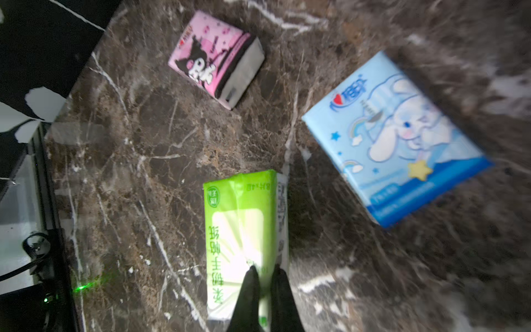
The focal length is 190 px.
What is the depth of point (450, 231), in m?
0.10
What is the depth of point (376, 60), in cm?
10.1
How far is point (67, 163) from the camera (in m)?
0.30
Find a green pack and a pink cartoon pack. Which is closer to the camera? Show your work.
Green pack: pixel (246, 199), depth ≈ 9.8 cm
Pink cartoon pack: pixel (218, 57), depth ≈ 14.6 cm
Comparison: 9.8 < 14.6
Answer: green pack
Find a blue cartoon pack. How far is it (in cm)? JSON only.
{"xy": [397, 149], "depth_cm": 9.2}
